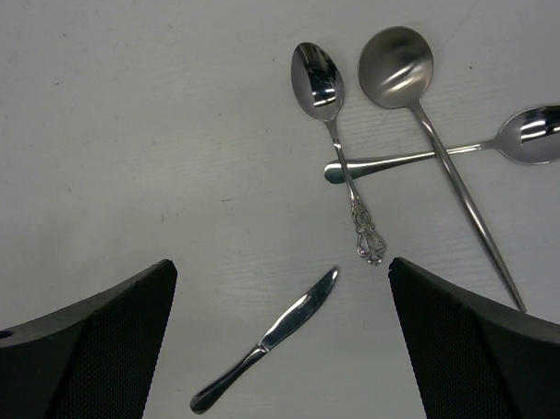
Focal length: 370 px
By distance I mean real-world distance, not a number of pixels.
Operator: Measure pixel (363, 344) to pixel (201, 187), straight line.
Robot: approx. 180 mm
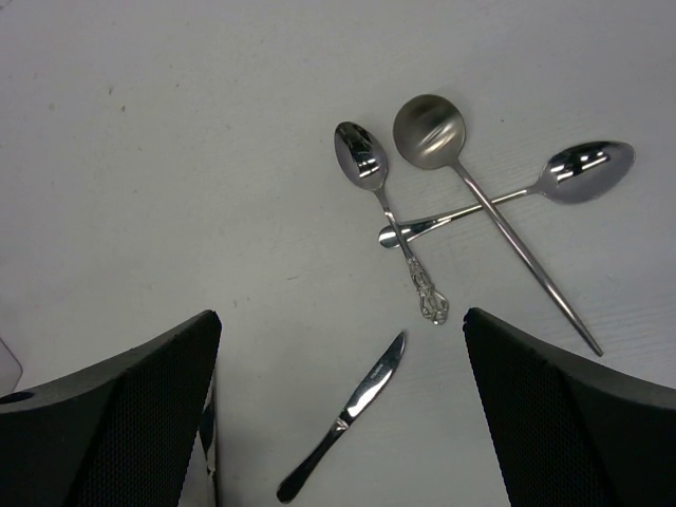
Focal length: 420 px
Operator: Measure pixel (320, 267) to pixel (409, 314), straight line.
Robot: approx. 81 mm
